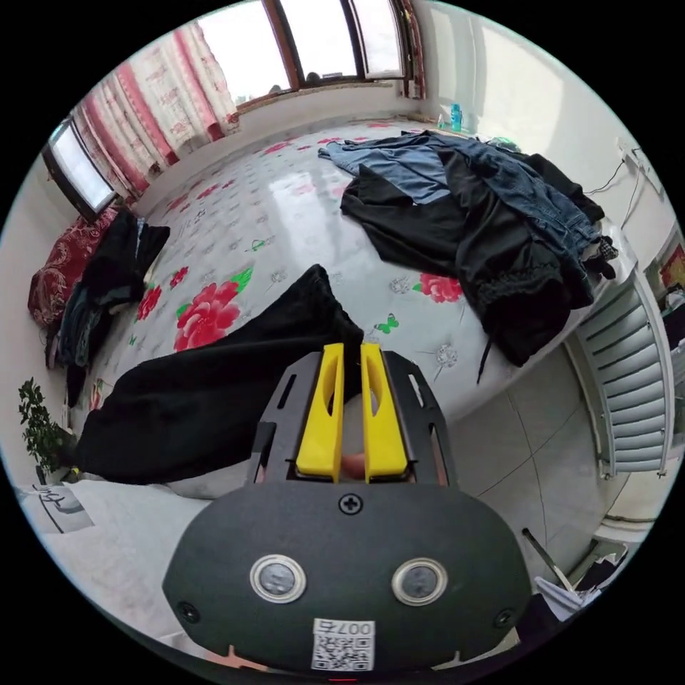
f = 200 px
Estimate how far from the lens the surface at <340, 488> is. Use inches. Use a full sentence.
The surface at <340, 488> appears at a camera distance of 1.9in.
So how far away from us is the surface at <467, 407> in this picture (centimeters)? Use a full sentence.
The depth of the surface at <467, 407> is 25.5cm.
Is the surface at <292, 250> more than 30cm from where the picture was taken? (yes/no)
Yes
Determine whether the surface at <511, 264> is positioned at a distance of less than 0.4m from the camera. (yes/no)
Yes
